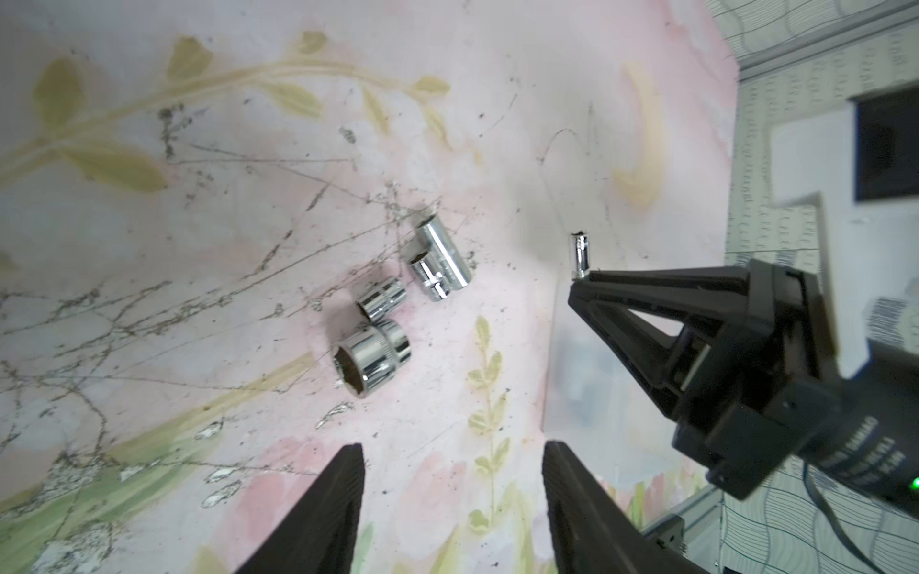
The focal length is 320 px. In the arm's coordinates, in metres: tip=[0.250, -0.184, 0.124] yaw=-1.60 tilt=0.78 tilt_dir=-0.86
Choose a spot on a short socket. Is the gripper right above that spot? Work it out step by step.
Short socket: pixel (368, 357)
Spot straight below the gripper: (352, 388)
Error right in the image ≈ 0.005 m
Error up in the image ≈ 0.016 m
Image right, in the arm's axes = (cos(yaw), sin(yaw)) = (cos(-1.60), sin(-1.60)) = (-0.029, -1.000)
Image up, in the arm's axes = (-sin(yaw), cos(yaw)) = (1.000, -0.029)
Move = error right · image right + error up · image up = 0.005 · (-0.029, -1.000) + 0.016 · (1.000, -0.029) = (0.016, -0.005) m
New position = tip + move = (0.250, -0.184) + (0.016, -0.005) = (0.266, -0.189) m
Distance to move = √(0.016² + (-0.005)²) = 0.017 m
Lined up (within 0.02 m)? 0.017 < 0.02, so yes
